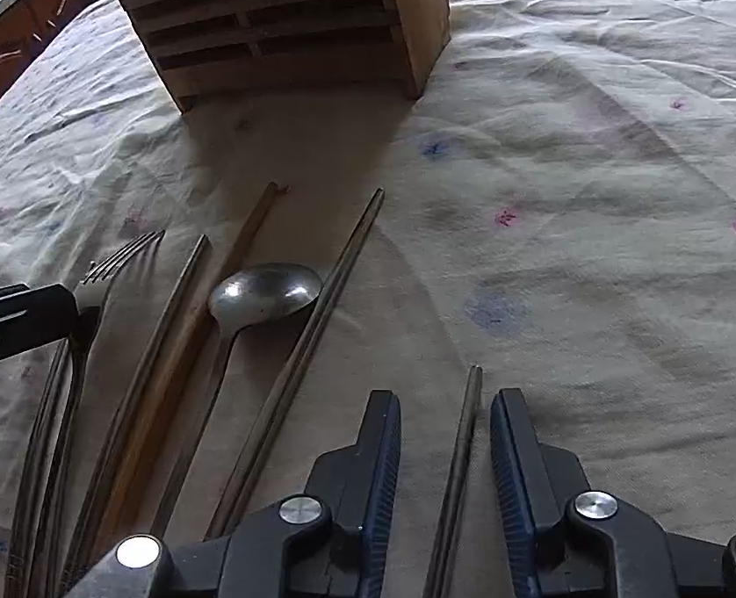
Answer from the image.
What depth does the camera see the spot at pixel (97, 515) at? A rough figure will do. Estimated at 6 in.
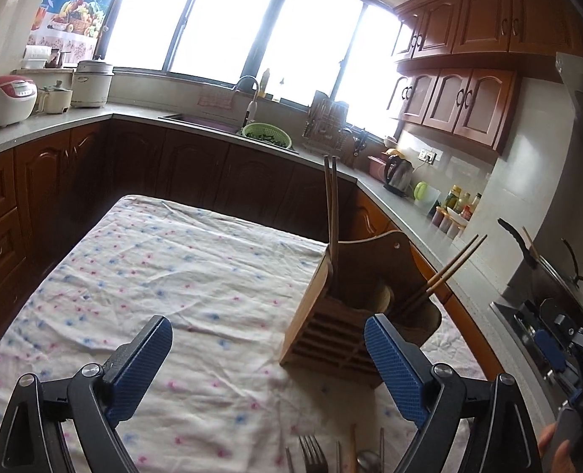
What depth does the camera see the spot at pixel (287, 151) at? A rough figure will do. Estimated at 53 in.
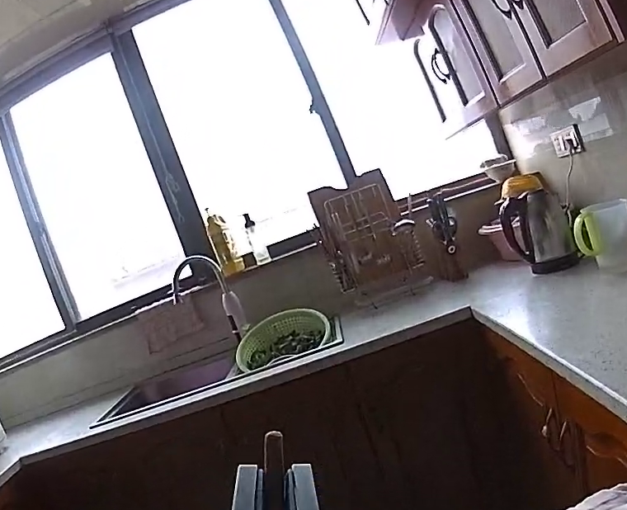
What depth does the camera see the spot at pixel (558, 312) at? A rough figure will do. Estimated at 38 in.
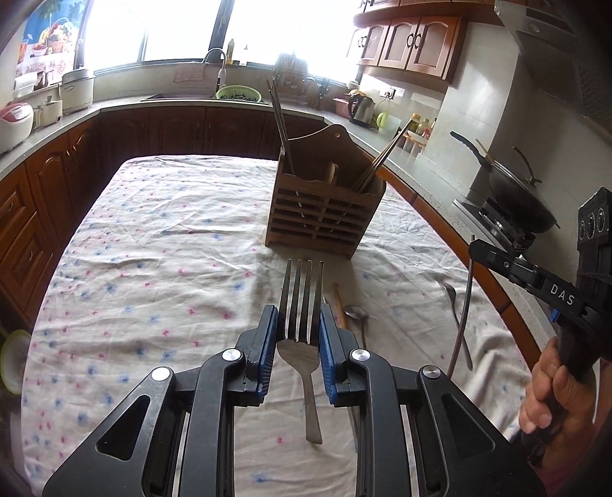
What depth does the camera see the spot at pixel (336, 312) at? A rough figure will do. Estimated at 11 in.
